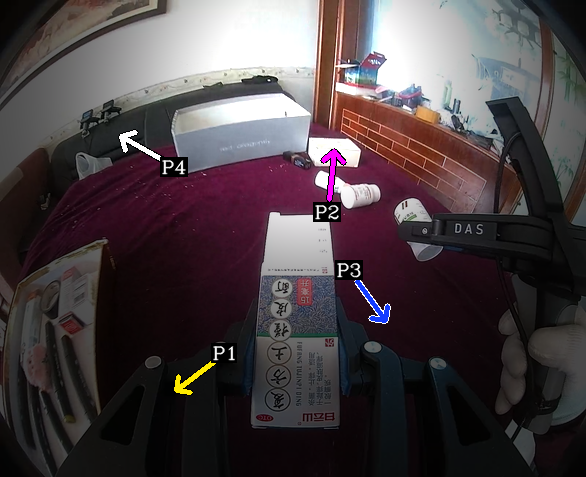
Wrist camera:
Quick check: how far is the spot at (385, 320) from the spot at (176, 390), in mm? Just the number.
202
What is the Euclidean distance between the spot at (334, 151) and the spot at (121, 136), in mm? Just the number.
1340
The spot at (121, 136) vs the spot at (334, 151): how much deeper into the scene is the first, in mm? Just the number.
513
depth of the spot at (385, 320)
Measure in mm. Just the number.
209
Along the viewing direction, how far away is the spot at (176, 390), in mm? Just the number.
62
